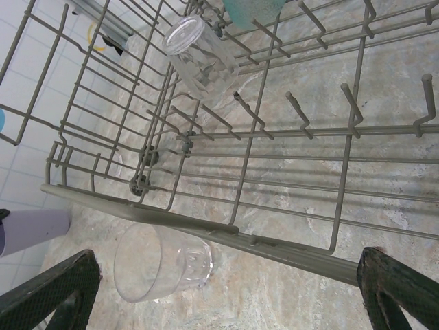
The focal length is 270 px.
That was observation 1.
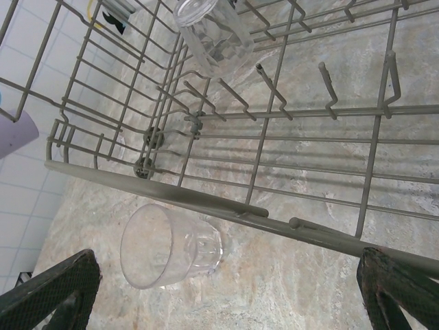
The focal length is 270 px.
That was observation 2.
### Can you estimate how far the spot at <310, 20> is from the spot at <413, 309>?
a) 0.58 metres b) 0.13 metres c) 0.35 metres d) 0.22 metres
c

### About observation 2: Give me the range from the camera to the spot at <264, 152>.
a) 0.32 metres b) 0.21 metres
a

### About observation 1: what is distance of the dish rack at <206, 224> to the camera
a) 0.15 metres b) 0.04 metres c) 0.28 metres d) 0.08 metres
a

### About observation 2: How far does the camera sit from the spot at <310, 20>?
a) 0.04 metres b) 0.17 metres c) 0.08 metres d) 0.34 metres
d

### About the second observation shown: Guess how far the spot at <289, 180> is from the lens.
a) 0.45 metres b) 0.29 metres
b

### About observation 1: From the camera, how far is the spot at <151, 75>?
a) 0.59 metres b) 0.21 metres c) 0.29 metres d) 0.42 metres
a

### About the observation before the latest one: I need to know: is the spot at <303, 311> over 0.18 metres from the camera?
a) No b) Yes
b

